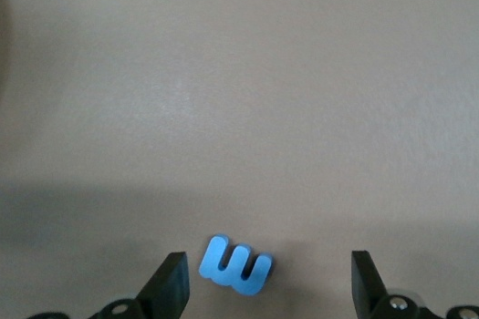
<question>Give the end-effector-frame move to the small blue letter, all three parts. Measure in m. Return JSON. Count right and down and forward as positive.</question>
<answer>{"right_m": -0.024, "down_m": 0.022, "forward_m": 0.030}</answer>
